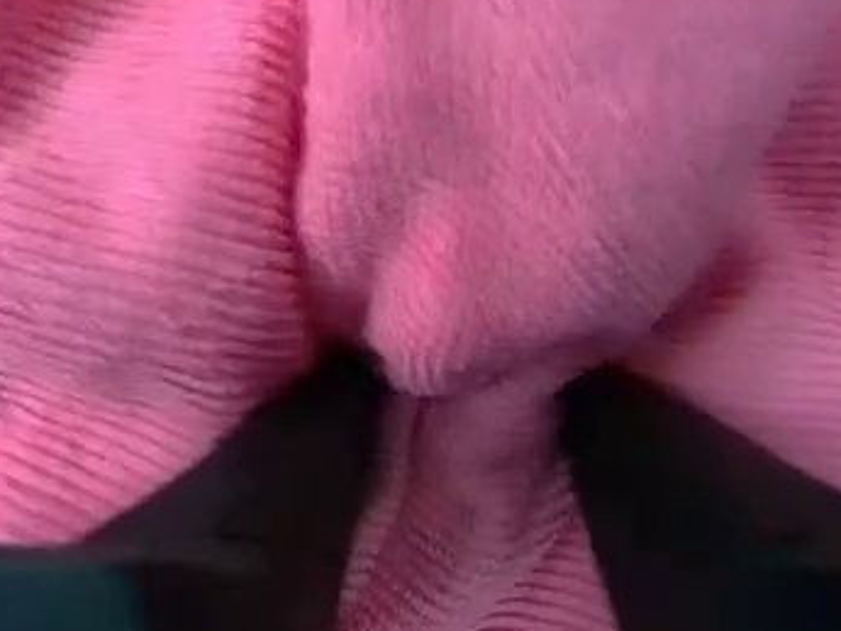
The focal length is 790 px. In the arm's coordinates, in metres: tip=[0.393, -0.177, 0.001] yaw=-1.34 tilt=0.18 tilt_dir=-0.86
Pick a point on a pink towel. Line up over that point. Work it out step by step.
Pink towel: at (447, 383)
Going straight down, the gripper lands at: (475, 392)
Offset right in the image ≈ -0.008 m
Offset up in the image ≈ 0.009 m
Image right, in the arm's axes = (cos(yaw), sin(yaw)) = (cos(-1.34), sin(-1.34)) = (0.229, -0.973)
Image up, in the arm's axes = (-sin(yaw), cos(yaw)) = (0.973, 0.229)
Move = offset right × image right + offset up × image up = -0.008 × (0.229, -0.973) + 0.009 × (0.973, 0.229) = (0.007, 0.010) m
Target = tip + move = (0.393, -0.177) + (0.007, 0.010) = (0.400, -0.167) m
Distance to move = √(0.007² + 0.010²) = 0.012 m
Lined up before the move (within 0.02 m)? 0.012 < 0.02, so yes
